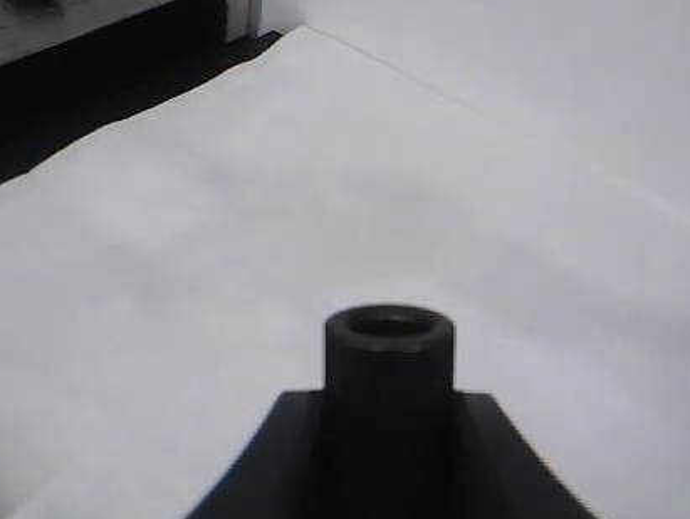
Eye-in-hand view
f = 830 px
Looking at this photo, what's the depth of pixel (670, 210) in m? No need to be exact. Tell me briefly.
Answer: Pixel (670, 210) lies at roughly 0.71m from the camera.
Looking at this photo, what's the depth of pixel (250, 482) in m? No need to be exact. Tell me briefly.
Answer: Pixel (250, 482) lies at roughly 0.09m from the camera.
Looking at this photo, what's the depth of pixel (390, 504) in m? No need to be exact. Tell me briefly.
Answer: Pixel (390, 504) lies at roughly 0.11m from the camera.
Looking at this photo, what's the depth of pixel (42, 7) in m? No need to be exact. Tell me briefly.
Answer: Pixel (42, 7) lies at roughly 0.72m from the camera.
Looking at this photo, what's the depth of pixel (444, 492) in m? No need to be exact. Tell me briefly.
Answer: Pixel (444, 492) lies at roughly 0.11m from the camera.
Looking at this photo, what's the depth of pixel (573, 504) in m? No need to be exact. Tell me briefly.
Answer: Pixel (573, 504) lies at roughly 0.08m from the camera.
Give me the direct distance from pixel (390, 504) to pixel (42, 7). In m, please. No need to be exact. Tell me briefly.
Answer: From pixel (390, 504) to pixel (42, 7) it is 0.71m.
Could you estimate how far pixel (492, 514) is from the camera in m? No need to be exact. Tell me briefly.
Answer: The z-distance from the camera to pixel (492, 514) is 0.09m.
